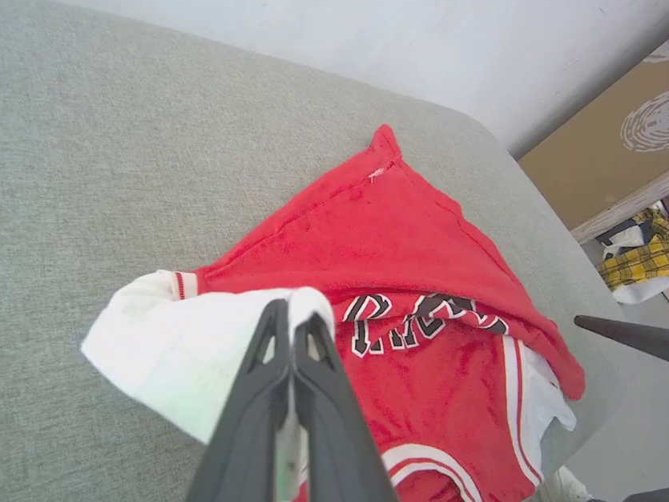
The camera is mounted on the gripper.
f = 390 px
Q: What's the camera depth reading for the point at (6, 366)? Use a full sentence.
A: The point at (6, 366) lies at roughly 150 mm from the camera.
Q: The point at (553, 151) and the point at (257, 362): which is further from the camera? Use a full sentence.
A: Checking the point at (553, 151) against the point at (257, 362), the farther from the camera turns out to be the point at (553, 151).
Q: I need to know which of the point at (595, 399) and the point at (443, 327) is farther from the camera. Use a full sentence.
A: In terms of distance to the camera, between the point at (595, 399) and the point at (443, 327) the larger belongs to the point at (595, 399).
Q: Is the point at (60, 342) farther from the camera than the point at (421, 236)?
A: No
